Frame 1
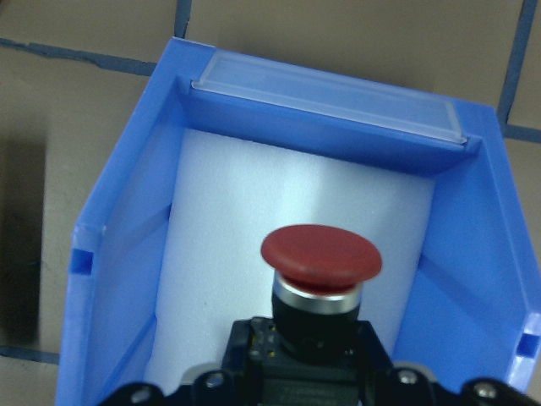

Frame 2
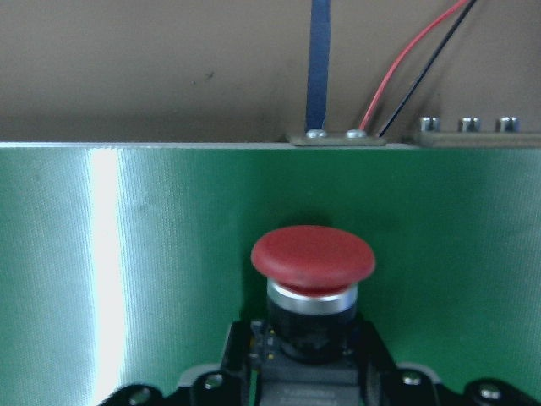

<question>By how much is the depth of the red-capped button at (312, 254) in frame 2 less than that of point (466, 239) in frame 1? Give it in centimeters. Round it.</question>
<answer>9</answer>
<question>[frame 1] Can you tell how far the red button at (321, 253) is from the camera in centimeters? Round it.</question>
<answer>14</answer>
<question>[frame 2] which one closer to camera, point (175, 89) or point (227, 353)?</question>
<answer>point (227, 353)</answer>
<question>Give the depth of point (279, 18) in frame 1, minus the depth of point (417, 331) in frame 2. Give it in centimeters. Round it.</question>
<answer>12</answer>
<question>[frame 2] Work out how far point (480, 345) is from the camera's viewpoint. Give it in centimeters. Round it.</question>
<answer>16</answer>
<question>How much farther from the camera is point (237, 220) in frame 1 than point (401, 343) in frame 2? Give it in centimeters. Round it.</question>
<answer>11</answer>
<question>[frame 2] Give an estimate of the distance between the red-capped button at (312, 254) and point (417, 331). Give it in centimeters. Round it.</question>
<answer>6</answer>
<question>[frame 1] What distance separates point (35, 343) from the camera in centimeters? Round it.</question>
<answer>32</answer>
